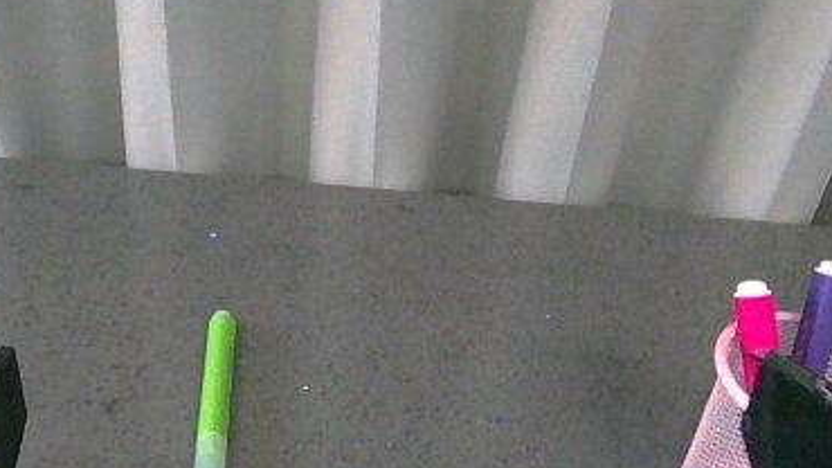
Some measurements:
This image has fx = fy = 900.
1. Is the pink pen at (756, 322) further left than the gripper is? Write 1 for yes and 0 for no.
0
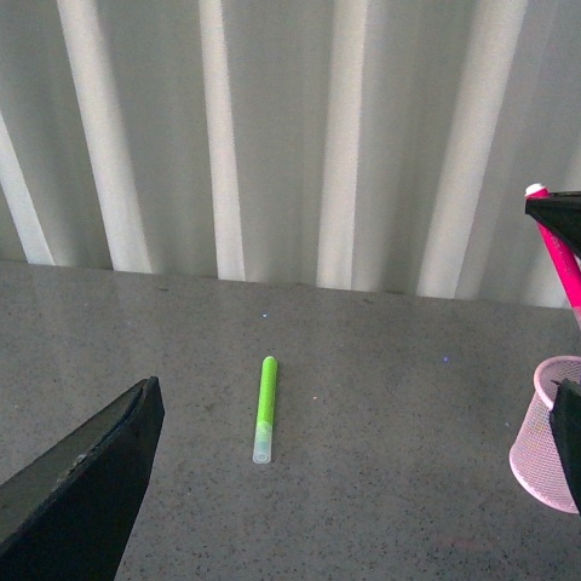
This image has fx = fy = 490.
2. Is the pink pen at (579, 295) further left than the gripper is? Write 1 for yes and 0 for no.
0
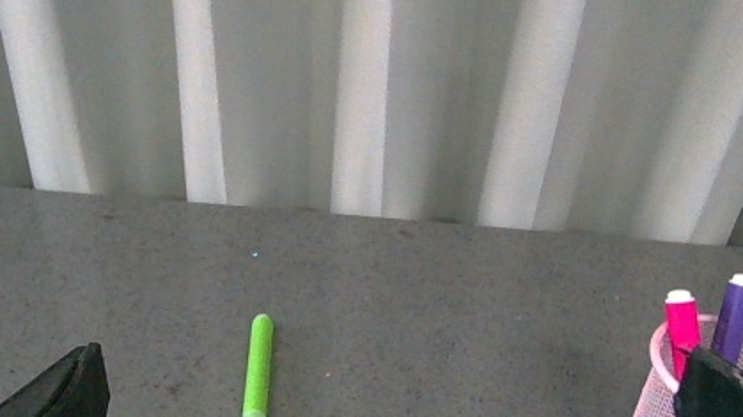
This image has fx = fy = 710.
3. Is the pink pen at (681, 309) further left than the gripper is? Write 1 for yes and 0 for no.
0
